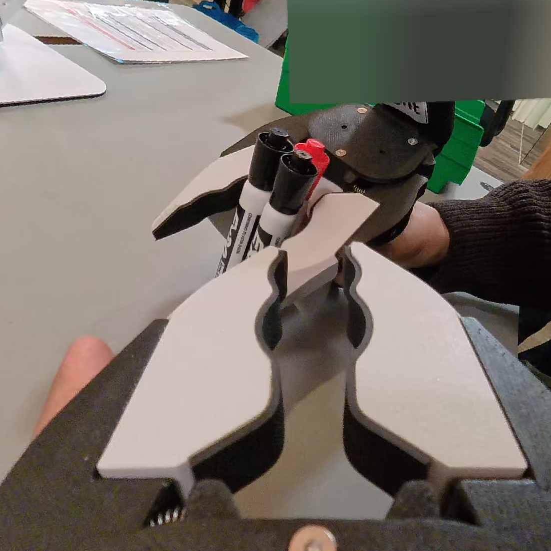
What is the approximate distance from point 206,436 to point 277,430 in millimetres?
14

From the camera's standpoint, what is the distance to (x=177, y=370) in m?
0.083

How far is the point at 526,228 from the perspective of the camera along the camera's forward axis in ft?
0.917

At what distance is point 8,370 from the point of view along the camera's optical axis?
0.652ft

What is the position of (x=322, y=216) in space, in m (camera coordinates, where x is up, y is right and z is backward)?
(0.029, 0.025, -0.198)

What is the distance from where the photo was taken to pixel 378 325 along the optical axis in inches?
3.55

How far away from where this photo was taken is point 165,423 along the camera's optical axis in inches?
2.86

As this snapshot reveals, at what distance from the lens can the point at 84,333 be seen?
0.224 m

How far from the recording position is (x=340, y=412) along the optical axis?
0.232 m

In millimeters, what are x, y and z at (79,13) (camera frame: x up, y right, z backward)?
(356, -260, -586)

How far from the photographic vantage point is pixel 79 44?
51.0 centimetres

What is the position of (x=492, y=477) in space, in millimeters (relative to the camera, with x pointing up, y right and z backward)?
(-32, 34, -59)

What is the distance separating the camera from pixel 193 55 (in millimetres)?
622
